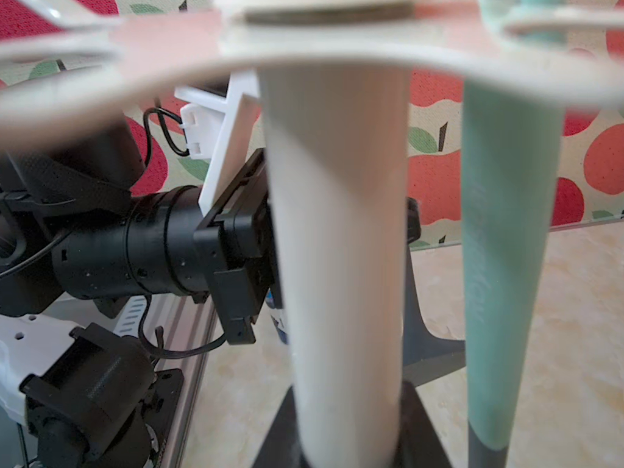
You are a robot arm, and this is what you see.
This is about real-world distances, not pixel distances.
The point at (x=465, y=248) from the point at (x=580, y=202), distance? Reply in plain English.

The 3D distance between the point at (x=465, y=248) and the point at (x=580, y=202) comes to 29.5 inches.

The point at (x=137, y=458) from the point at (x=67, y=197), distance? Reply in plain English.

The 3D distance between the point at (x=137, y=458) and the point at (x=67, y=197) comes to 12.3 inches.

The point at (x=96, y=42) from the point at (x=113, y=63), distance? Reply in plain English.

The 3D distance between the point at (x=96, y=42) and the point at (x=113, y=63) comes to 0.3 inches.

Tell me how far into the scene the point at (x=371, y=331) sits, measured from the camera. Reply in plain English.

The range from the camera to the point at (x=371, y=331) is 2.5 inches.

What distance separates the point at (x=137, y=458) from the camera? Reply in plain English.

The photo places the point at (x=137, y=458) at a depth of 17.0 inches.

The point at (x=465, y=248) vs the point at (x=580, y=202): is the first one farther from the camera?

no

How far into the scene is the point at (x=67, y=197), counting from the camera? Reply in plain English.

From where the picture was taken, the point at (x=67, y=197) is about 8.0 inches away.

